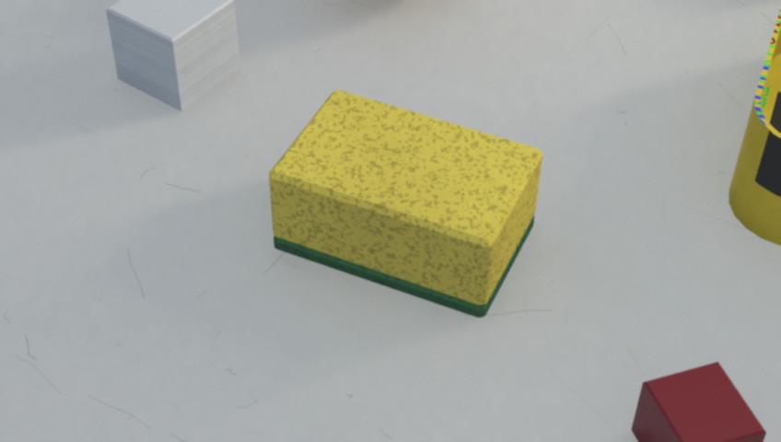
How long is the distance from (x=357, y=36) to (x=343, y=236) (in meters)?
0.156

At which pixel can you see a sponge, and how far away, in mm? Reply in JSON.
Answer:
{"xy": [405, 201], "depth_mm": 448}

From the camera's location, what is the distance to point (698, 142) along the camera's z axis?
21.11 inches

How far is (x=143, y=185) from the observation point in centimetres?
51.2

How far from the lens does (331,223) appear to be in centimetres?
46.1

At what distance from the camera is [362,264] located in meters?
0.469

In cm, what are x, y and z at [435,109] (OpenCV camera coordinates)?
(2.0, -4.9, 55.0)

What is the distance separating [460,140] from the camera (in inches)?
18.61

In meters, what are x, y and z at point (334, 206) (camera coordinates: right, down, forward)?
(-0.020, -0.005, 0.454)

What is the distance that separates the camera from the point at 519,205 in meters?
0.459

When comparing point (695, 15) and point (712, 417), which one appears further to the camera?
point (695, 15)

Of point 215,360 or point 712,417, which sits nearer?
point 712,417

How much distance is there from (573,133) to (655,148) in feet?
0.116

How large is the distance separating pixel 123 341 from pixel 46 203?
0.083 meters

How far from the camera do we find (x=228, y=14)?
54.3 cm

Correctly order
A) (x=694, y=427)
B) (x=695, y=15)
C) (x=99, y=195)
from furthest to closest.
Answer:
1. (x=695, y=15)
2. (x=99, y=195)
3. (x=694, y=427)

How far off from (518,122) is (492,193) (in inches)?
3.93

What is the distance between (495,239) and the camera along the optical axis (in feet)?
1.434
